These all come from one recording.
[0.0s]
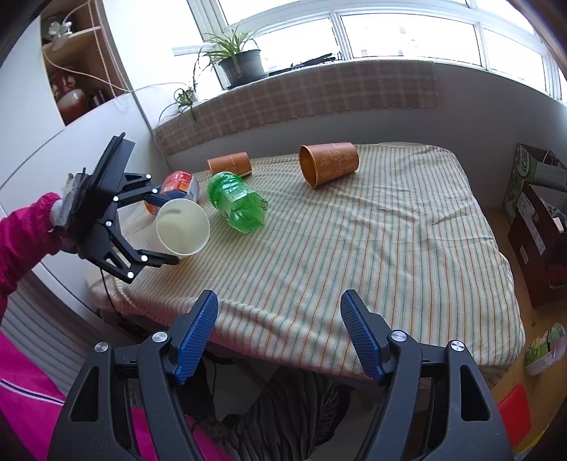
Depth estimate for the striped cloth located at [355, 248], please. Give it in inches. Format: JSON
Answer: {"result_in": 9.2}
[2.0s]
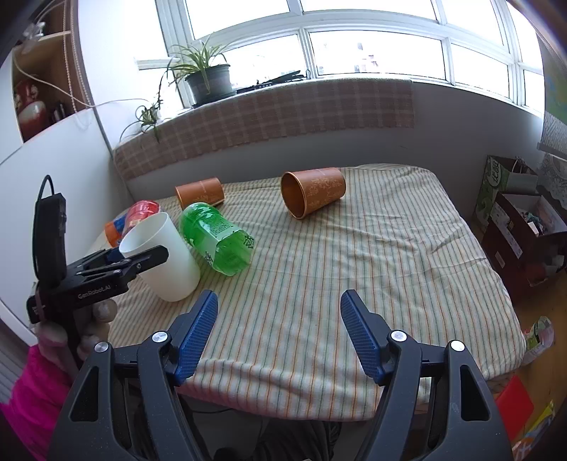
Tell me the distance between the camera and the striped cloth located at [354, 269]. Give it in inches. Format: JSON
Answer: {"result_in": 9.2}
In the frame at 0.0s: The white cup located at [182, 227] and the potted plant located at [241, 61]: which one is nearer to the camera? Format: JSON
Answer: {"result": "white cup"}
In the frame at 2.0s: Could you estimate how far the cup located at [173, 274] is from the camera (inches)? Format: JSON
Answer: {"result_in": 9.0}
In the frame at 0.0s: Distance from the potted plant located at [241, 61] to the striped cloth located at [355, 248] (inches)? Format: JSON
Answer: {"result_in": 25.9}
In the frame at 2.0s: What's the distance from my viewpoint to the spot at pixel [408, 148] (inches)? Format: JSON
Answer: {"result_in": 18.1}
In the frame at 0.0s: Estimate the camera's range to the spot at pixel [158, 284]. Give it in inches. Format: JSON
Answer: {"result_in": 11.4}
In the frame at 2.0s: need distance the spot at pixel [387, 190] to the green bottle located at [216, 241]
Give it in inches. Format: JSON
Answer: {"result_in": 11.1}
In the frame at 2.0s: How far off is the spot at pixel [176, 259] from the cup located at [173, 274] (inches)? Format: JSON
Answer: {"result_in": 0.7}
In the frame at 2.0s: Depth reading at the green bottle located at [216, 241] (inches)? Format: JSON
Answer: {"result_in": 9.3}
